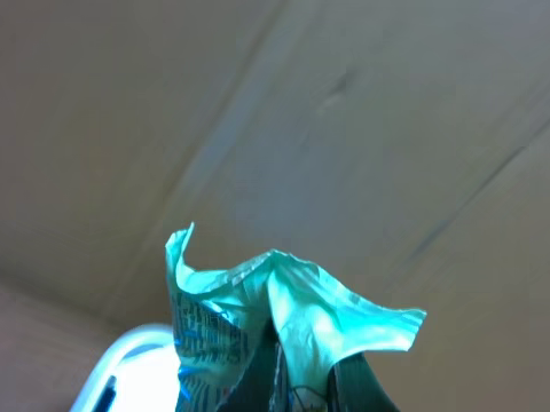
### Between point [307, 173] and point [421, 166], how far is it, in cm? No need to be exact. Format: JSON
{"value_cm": 6}

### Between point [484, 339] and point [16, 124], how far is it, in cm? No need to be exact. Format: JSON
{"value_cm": 33}

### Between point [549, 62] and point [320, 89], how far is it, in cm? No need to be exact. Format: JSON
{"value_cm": 11}

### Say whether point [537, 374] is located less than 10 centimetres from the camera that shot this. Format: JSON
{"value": false}

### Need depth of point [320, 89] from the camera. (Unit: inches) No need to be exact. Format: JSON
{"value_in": 8}

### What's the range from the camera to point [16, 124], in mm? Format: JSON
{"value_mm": 226}

